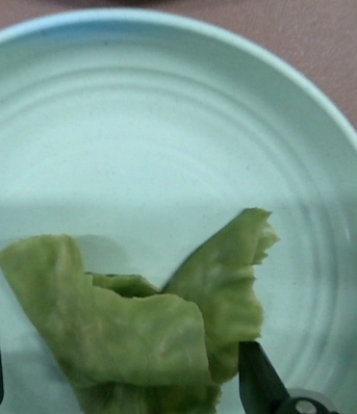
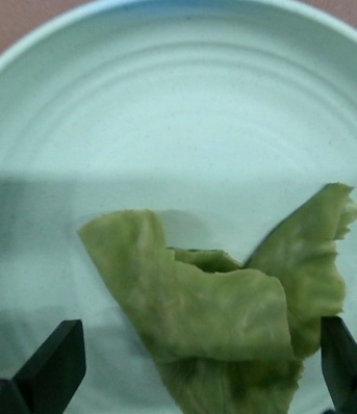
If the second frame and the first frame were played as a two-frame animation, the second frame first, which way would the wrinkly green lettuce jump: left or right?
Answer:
left
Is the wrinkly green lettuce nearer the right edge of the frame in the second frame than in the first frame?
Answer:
yes
